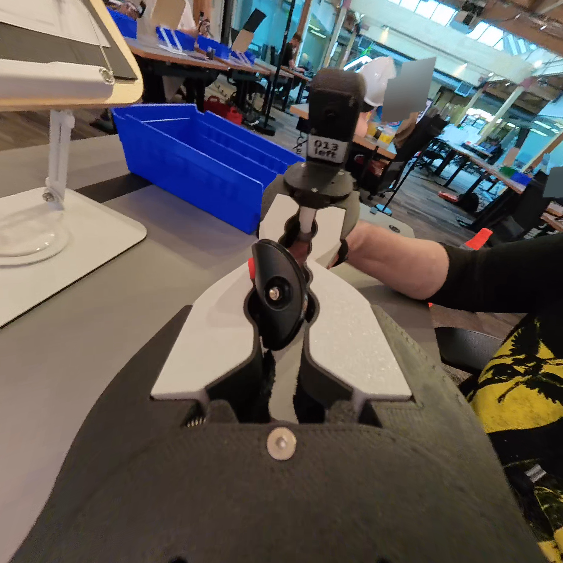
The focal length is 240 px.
Operator: What distance is the surface at <314, 93> from the camera at?
Robot: ~18.8 centimetres
Operator: camera to the surface at <435, 350> distance pls
Robot: ~37.1 centimetres
Operator: Guess how far the surface at <36, 447> is from the lens.
Robot: ~16.9 centimetres
Operator: i need the depth for the surface at <561, 219>
Robot: ~221.5 centimetres
Operator: What distance separates the surface at <11, 5> from the camera?
Robot: ~18.5 centimetres
Operator: From this vantage point, how far off is the surface at <203, 234>?
Robot: ~38.7 centimetres
Operator: What's the distance to the surface at <537, 65> from the camera position?
Robot: ~474.9 centimetres
Operator: How far is it from the surface at <537, 65> over to the surface at <203, 234>?
Robot: ~805.9 centimetres
